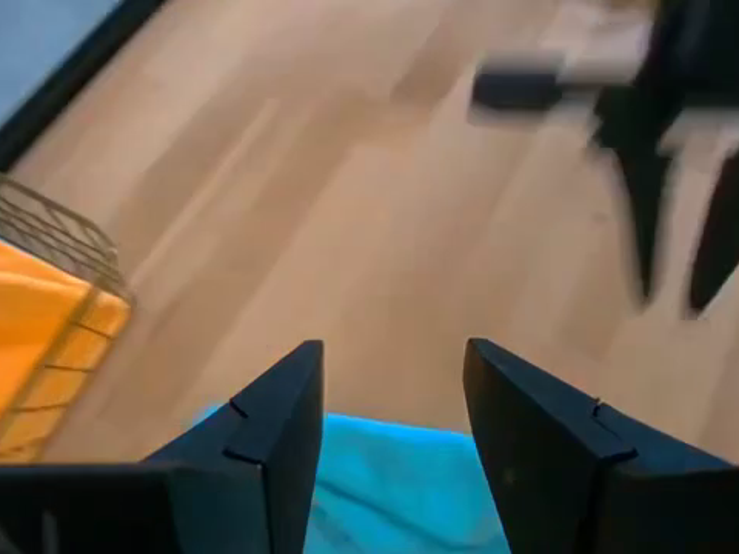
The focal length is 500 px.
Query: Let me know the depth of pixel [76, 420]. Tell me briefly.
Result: Roughly 365 millimetres.
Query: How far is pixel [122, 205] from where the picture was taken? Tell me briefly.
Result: Approximately 418 millimetres.
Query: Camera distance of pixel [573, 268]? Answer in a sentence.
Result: It's about 455 millimetres away.
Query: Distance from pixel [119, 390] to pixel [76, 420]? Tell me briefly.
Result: About 38 millimetres, straight-line.
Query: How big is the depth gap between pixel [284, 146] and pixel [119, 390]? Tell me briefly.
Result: About 80 millimetres.
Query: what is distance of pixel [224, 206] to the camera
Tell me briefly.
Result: Depth: 430 millimetres.
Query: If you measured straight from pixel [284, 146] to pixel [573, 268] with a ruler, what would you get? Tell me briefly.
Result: 284 millimetres or so.
